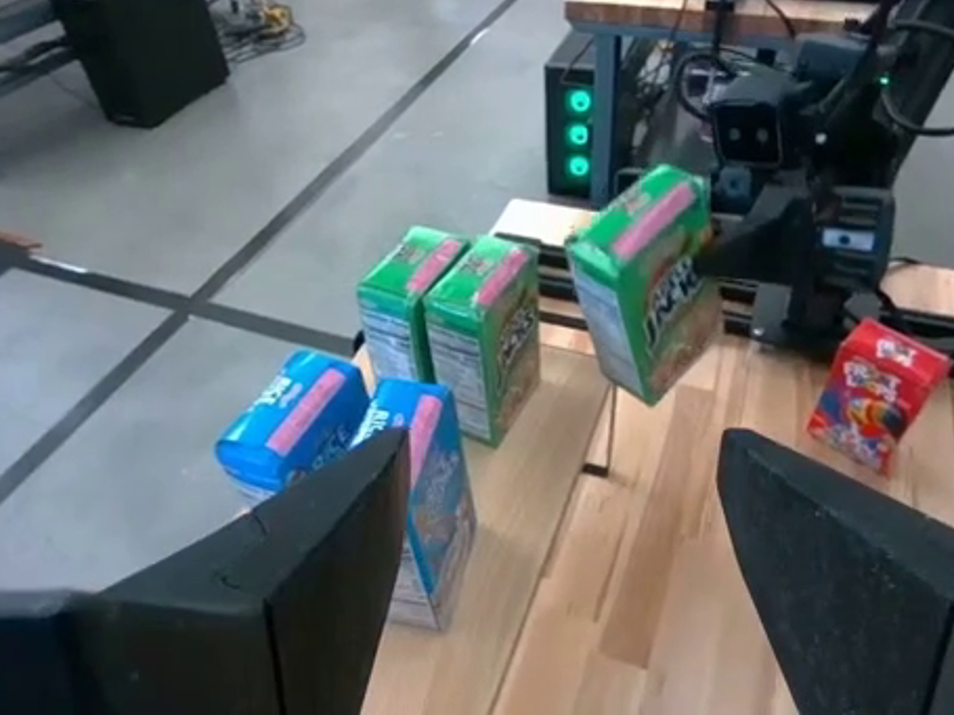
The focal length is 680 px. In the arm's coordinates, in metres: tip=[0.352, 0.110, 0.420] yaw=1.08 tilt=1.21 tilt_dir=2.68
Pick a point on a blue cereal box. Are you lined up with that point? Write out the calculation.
Blue cereal box: at (412, 403)
Going straight down, the gripper lands: below the picture
Error right in the picture ≈ -0.071 m
Error up in the picture ≈ 0.160 m
Picture right, in the arm's axes = (cos(yaw), sin(yaw)) = (cos(1.08), sin(1.08)) = (0.471, 0.882)
Picture up, in the arm's axes = (-sin(yaw), cos(yaw)) = (-0.882, 0.471)
Move = error right × picture right + error up × picture up = -0.071 × (0.471, 0.882) + 0.160 × (-0.882, 0.471) = (-0.175, 0.013) m
Target = tip + move = (0.352, 0.110) + (-0.175, 0.013) = (0.177, 0.123) m
Distance to move = √((-0.175)² + 0.013²) = 0.175 m
Lined up (within 0.02 m)? 0.175 ≥ 0.02, so no
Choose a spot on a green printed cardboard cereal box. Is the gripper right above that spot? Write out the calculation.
Green printed cardboard cereal box: at (407, 273)
Going straight down, the gripper lands: below the picture
Error right in the picture ≈ -0.086 m
Error up in the picture ≈ 0.268 m
Picture right, in the arm's axes = (cos(yaw), sin(yaw)) = (cos(1.08), sin(1.08)) = (0.471, 0.882)
Picture up, in the arm's axes = (-sin(yaw), cos(yaw)) = (-0.882, 0.471)
Move = error right × picture right + error up × picture up = -0.086 × (0.471, 0.882) + 0.268 × (-0.882, 0.471) = (-0.277, 0.050) m
Target = tip + move = (0.352, 0.110) + (-0.277, 0.050) = (0.075, 0.160) m
Distance to move = √((-0.277)² + 0.050²) = 0.281 m
Lined up (within 0.02 m)? 0.281 ≥ 0.02, so no
